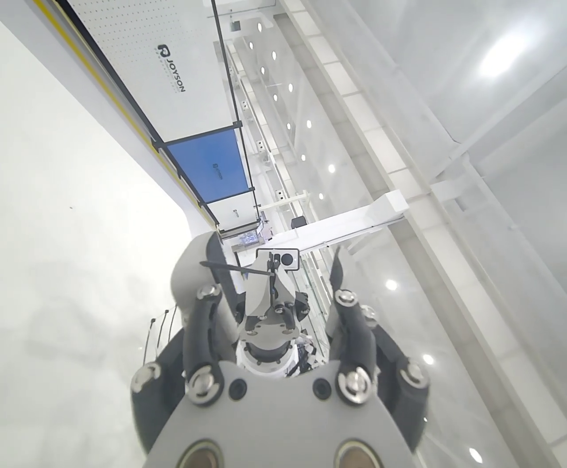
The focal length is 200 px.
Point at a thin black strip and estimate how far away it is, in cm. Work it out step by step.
Position in the image: (235, 126)
Endpoints: (167, 145), (241, 123)
Size in the image = √((241 - 167)² + (145 - 123)²) = 77 px
Physical size ≈ 71.3 cm
Distance from the camera = focal length · physical size / size in the image = 200 · 71.3 / 77 = 185.2 cm
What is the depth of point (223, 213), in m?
3.012
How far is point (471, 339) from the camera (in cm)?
281.9
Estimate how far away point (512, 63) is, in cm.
196.9
